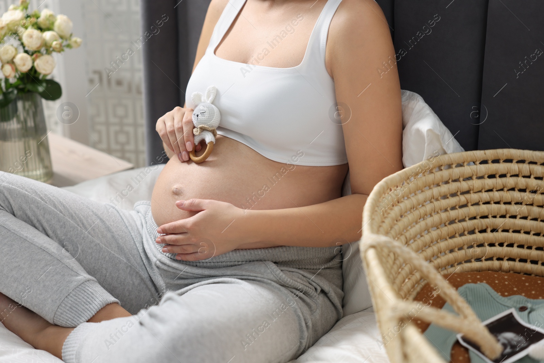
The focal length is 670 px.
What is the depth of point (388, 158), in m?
1.250
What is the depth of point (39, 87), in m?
1.718
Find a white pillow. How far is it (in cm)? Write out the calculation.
Location: (414, 152)
Edge pixels: (344, 313), (430, 108)
Apparent size = √((430 − 344)² + (313 − 108)²) = 222 px
Physical size ≈ 41.8 cm
Distance = focal length × physical size / apparent size = 670 × 41.8 / 222 = 126.2 cm
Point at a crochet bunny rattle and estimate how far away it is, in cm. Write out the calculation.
Location: (204, 122)
Edge pixels: (202, 161), (208, 87)
Apparent size = √((208 − 202)² + (161 − 87)²) = 74 px
Physical size ≈ 14.9 cm
Distance = focal length × physical size / apparent size = 670 × 14.9 / 74 = 134.9 cm
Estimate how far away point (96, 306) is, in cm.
117.4
